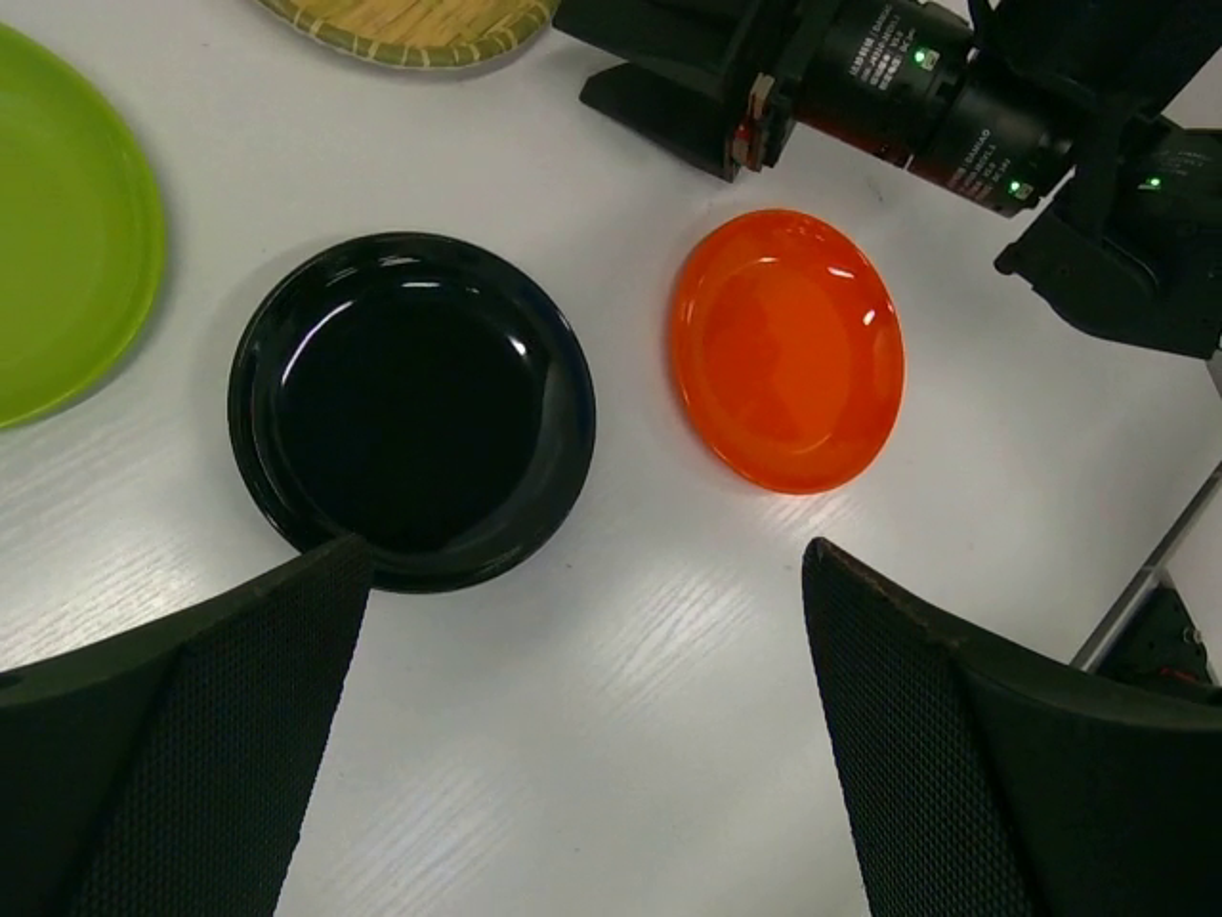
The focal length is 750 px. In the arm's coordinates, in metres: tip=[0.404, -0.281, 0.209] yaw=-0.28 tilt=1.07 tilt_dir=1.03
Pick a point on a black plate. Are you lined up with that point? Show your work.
Black plate: pixel (411, 407)
Spot straight below the gripper: (416, 555)
Error right in the image ≈ -0.003 m
Error up in the image ≈ 0.062 m
Image right, in the arm's axes = (cos(yaw), sin(yaw)) = (cos(-0.28), sin(-0.28)) = (0.961, -0.276)
Image up, in the arm's axes = (-sin(yaw), cos(yaw)) = (0.276, 0.961)
Move = error right × image right + error up × image up = -0.003 × (0.961, -0.276) + 0.062 × (0.276, 0.961) = (0.014, 0.060) m
New position = tip + move = (0.404, -0.281) + (0.014, 0.060) = (0.418, -0.221) m
Distance to move = √(0.014² + 0.060²) = 0.062 m
Lined up (within 0.02 m)? 0.062 ≥ 0.02, so no
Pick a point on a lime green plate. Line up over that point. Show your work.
Lime green plate: pixel (58, 249)
Spot straight below the gripper: (416, 555)
Error right in the image ≈ -0.131 m
Error up in the image ≈ 0.109 m
Image right, in the arm's axes = (cos(yaw), sin(yaw)) = (cos(-0.28), sin(-0.28)) = (0.961, -0.276)
Image up, in the arm's axes = (-sin(yaw), cos(yaw)) = (0.276, 0.961)
Move = error right × image right + error up × image up = -0.131 × (0.961, -0.276) + 0.109 × (0.276, 0.961) = (-0.096, 0.141) m
New position = tip + move = (0.404, -0.281) + (-0.096, 0.141) = (0.308, -0.140) m
Distance to move = √((-0.096)² + 0.141²) = 0.171 m
Lined up to begin with (within 0.02 m)? 0.171 ≥ 0.02, so no
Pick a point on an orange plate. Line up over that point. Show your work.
Orange plate: pixel (787, 348)
Spot straight below the gripper: (416, 555)
Error right in the image ≈ 0.196 m
Error up in the image ≈ 0.112 m
Image right, in the arm's axes = (cos(yaw), sin(yaw)) = (cos(-0.28), sin(-0.28)) = (0.961, -0.276)
Image up, in the arm's axes = (-sin(yaw), cos(yaw)) = (0.276, 0.961)
Move = error right × image right + error up × image up = 0.196 × (0.961, -0.276) + 0.112 × (0.276, 0.961) = (0.219, 0.054) m
New position = tip + move = (0.404, -0.281) + (0.219, 0.054) = (0.623, -0.227) m
Distance to move = √(0.219² + 0.054²) = 0.226 m
Lined up to begin with (within 0.02 m)? 0.226 ≥ 0.02, so no
